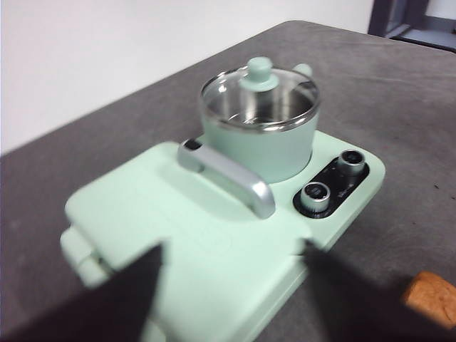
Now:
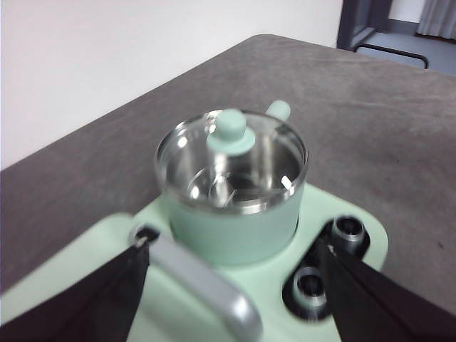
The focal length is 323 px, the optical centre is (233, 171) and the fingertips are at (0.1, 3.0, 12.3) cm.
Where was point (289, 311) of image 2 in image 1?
[298, 212]
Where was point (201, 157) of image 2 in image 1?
[236, 106]
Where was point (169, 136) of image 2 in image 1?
[212, 81]
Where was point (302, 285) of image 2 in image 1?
[308, 191]
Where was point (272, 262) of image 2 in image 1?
[287, 180]
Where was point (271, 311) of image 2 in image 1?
[284, 210]
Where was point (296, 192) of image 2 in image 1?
[308, 122]
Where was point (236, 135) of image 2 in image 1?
[263, 76]
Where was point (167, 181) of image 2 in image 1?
[209, 109]
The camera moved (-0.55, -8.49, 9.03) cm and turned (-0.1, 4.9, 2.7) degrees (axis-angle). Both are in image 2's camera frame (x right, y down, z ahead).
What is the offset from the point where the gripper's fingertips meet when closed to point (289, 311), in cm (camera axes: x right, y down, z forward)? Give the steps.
Same point in image 1: (298, 212)
Lens distortion: small
With the camera's turn undone = (298, 212) rotated by (0.1, -4.9, -2.7) degrees = (271, 208)
Shift in y = 208 - 311 = -103 px
Pixels from centre = 208 - 171 = 37 px
Depth = (focal length · move down - pixels from centre · move ahead) / shift = (323 · (-8.49) - 37 · 9.03) / (-103) = (-2742.27 - 334.11) / (-103) = -3076.38 / (-103) = 29.9 cm
Right of the camera = (x - centre x) · depth / focal length = (289 - 233) · 29.9 / 323 = 5.2 cm
Down from the camera = (y - centre y) · depth / focal length = (311 - 171) · 29.9 / 323 = 13.0 cm
Offset = (right, down, depth) - fingertips = (5.2, 13.0, 29.9) - (0.1, 3.0, 12.3) = (5.1, 10.0, 17.6) cm
Would closing now pinch that exact spot? no
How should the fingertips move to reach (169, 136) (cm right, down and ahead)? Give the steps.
Same point in image 1: (212, 81)
Lens distortion: small
With the camera's turn undone = (212, 81) rotated by (0.1, -4.9, -2.7) degrees = (180, 81)
Shift in y = 81 - 136 = -55 px
Pixels from centre = 81 - 171 = -90 px
Depth = (focal length · move down - pixels from centre · move ahead) / shift = (323 · (-8.49) - (-90) · 9.03) / (-55) = (-2742.27 - (-812.7)) / (-55) = -1929.57 / (-55) = 35.1 cm
Right of the camera = (x - centre x) · depth / focal length = (169 - 233) · 35.1 / 323 = -7.0 cm
Down from the camera = (y - centre y) · depth / focal length = (136 - 171) · 35.1 / 323 = -3.8 cm
Offset = (right, down, depth) - fingertips = (-7.0, -3.8, 35.1) - (0.1, 3.0, 12.3) = (-7.1, -6.8, 22.8) cm
Would closing now pinch that exact spot? no
